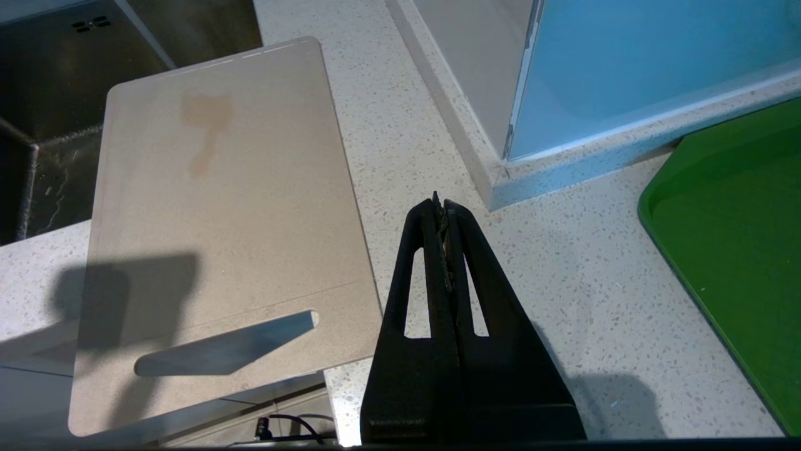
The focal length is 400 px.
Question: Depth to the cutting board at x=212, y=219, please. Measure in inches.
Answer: Its depth is about 15.0 in.

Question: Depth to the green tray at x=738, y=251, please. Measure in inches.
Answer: Its depth is about 12.4 in.

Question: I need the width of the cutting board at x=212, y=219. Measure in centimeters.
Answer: Looks like 25.7 cm.

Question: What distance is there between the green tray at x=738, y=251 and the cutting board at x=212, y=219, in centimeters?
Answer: Straight line: 45.1 cm.

